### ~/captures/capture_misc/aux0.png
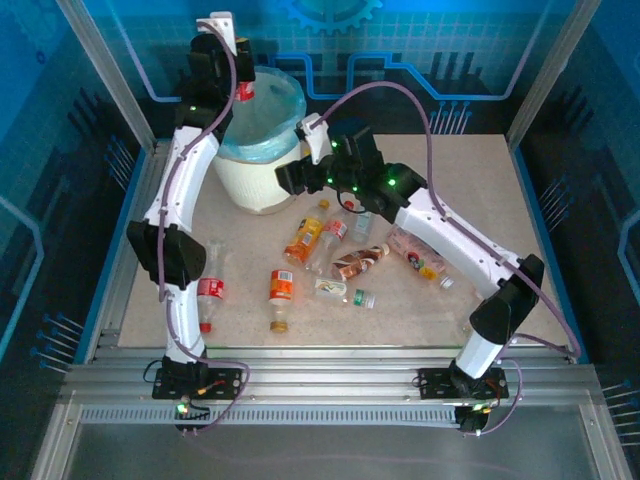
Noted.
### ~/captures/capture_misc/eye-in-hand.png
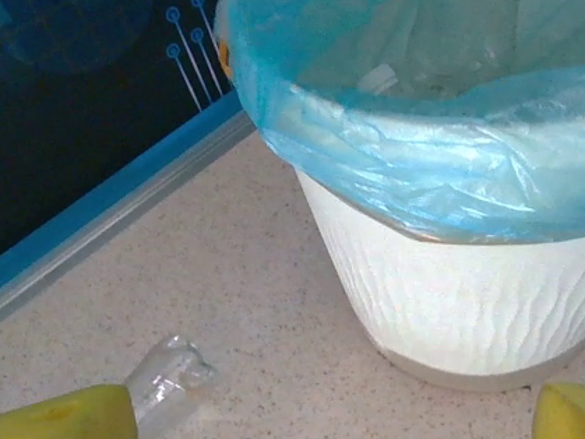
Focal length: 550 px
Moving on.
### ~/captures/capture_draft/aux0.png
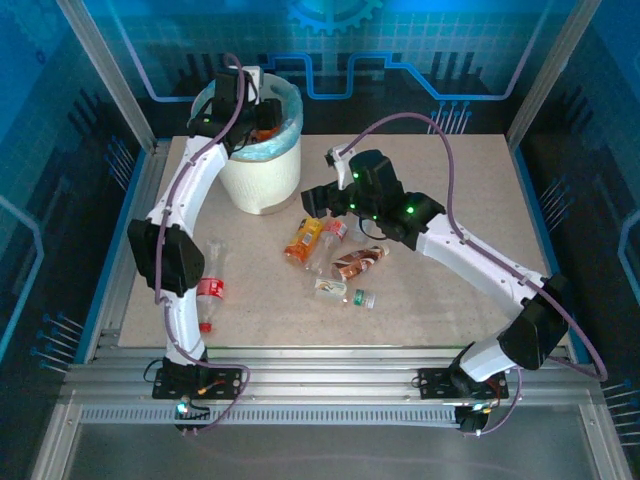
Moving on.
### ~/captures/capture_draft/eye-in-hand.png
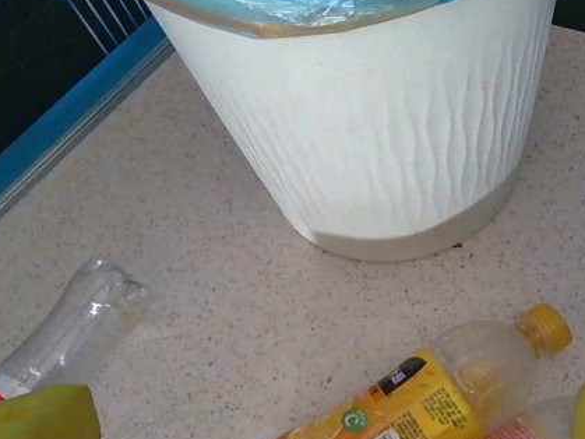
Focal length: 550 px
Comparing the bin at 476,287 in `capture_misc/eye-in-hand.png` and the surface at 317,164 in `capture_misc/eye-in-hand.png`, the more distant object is the bin at 476,287 in `capture_misc/eye-in-hand.png`.
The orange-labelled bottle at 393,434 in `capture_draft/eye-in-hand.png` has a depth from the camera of 307 mm.
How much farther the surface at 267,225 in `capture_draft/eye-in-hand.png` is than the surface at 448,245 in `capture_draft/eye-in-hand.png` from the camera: 69 mm.
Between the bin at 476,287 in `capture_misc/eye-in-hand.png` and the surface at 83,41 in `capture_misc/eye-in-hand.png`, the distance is 500 mm.
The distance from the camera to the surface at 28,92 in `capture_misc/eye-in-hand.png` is 583 mm.
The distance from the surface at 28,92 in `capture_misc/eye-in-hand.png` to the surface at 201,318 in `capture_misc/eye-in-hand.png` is 301 mm.
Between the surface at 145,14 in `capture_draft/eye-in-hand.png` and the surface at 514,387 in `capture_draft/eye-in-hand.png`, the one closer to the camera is the surface at 514,387 in `capture_draft/eye-in-hand.png`.
